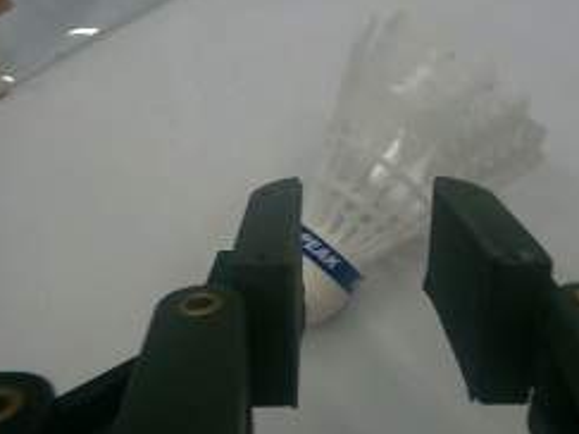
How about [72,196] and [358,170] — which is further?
[72,196]

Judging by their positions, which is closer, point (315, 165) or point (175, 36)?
point (315, 165)

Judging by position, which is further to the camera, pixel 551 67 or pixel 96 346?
pixel 551 67

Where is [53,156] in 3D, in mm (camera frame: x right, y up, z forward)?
(-87, 22, 200)

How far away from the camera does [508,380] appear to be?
0.078 meters

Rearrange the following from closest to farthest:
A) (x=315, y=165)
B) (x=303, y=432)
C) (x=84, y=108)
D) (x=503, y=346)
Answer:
1. (x=503, y=346)
2. (x=303, y=432)
3. (x=315, y=165)
4. (x=84, y=108)

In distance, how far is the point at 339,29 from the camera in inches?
8.67

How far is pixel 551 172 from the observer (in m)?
0.167

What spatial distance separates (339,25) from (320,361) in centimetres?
14.5

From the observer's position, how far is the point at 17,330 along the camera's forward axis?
0.162m

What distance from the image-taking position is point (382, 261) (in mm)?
158

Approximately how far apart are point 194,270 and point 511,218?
10.5 centimetres

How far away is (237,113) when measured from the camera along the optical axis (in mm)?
201

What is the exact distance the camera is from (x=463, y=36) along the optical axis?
20.9cm

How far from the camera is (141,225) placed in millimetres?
177

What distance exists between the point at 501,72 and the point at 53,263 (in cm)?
17.4

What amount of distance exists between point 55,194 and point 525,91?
0.174m

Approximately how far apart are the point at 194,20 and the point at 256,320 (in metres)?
0.190

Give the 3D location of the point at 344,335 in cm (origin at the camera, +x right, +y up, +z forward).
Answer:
(1.6, -3.4, 14.7)

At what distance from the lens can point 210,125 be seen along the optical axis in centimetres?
19.8

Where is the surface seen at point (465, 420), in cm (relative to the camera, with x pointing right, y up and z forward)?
(4.6, -5.3, 12.9)

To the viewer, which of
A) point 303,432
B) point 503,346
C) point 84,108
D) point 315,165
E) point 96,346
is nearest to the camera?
point 503,346
